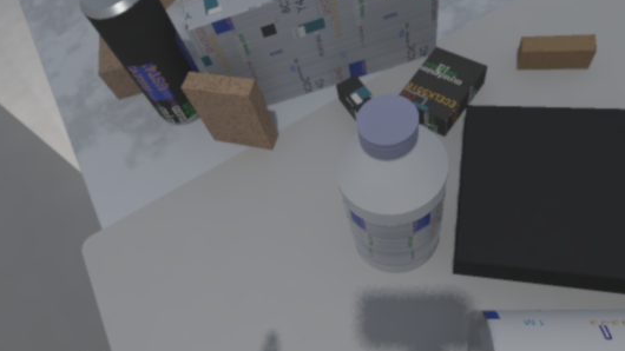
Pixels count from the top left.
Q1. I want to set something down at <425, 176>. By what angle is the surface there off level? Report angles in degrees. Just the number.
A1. 57

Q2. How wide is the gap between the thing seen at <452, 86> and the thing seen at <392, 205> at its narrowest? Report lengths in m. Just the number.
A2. 0.059

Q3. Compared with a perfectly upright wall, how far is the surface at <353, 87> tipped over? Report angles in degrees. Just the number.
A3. 90

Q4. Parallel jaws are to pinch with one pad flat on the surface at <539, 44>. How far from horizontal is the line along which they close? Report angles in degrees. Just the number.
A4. 89

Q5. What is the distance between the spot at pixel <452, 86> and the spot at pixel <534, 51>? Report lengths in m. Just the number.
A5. 0.068

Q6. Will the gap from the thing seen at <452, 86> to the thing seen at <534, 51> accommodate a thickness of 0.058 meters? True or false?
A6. false

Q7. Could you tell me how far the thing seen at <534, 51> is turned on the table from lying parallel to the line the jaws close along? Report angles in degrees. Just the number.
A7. 10

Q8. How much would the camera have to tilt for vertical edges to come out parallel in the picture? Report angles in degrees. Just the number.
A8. 58

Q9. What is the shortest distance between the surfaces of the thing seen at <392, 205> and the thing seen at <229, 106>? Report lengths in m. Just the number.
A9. 0.097

